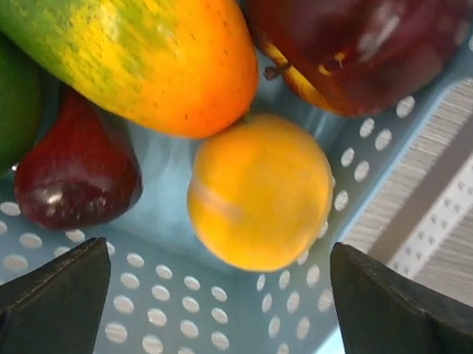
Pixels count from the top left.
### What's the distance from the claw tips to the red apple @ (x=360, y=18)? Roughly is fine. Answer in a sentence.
That's about 8 centimetres.

